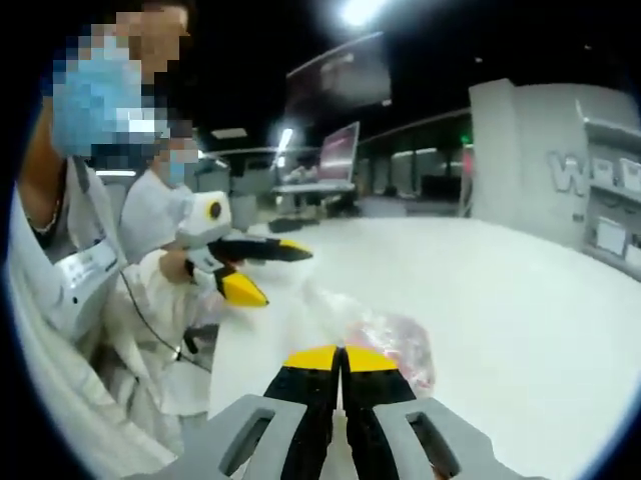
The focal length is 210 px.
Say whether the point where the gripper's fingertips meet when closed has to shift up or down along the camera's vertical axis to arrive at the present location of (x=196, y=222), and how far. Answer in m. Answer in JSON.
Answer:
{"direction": "up", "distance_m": 0.090}

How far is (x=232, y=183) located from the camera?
3.511 metres

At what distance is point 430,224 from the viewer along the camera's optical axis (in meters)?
0.789

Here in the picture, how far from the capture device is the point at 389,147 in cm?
376.9

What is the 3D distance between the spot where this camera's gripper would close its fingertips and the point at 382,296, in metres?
0.148

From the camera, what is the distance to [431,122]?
113.14 inches

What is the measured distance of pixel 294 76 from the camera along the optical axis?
78.9 cm

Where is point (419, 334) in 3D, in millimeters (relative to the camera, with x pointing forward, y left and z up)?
(147, -66, -67)

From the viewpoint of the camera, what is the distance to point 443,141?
109.08 inches

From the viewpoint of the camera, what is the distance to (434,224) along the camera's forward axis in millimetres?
810

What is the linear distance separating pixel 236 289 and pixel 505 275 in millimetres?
442

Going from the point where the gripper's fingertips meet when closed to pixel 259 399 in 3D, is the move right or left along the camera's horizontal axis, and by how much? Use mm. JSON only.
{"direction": "left", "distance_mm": 37}

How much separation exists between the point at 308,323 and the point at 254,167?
409.1 cm

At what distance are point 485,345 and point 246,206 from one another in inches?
155.58

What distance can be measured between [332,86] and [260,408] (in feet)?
3.126

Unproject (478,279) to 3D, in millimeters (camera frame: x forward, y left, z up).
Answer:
(301, -247, -53)

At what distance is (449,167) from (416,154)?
73.0 cm

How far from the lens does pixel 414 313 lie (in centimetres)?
22.5

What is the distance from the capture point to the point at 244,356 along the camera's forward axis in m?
0.156

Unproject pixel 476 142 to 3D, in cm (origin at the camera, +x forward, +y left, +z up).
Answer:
(205.6, -185.0, 138.8)

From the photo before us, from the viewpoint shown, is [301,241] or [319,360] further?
[301,241]

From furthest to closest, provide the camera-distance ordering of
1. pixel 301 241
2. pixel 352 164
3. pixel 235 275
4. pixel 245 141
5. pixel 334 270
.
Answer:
pixel 245 141 → pixel 352 164 → pixel 301 241 → pixel 334 270 → pixel 235 275

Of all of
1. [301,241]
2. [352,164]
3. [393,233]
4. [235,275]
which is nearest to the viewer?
[235,275]

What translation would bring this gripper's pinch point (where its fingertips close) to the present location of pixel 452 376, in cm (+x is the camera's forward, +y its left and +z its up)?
(0.2, -8.4, -4.8)

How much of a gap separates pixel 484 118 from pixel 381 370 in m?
3.138

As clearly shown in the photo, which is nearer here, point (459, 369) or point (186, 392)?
point (459, 369)
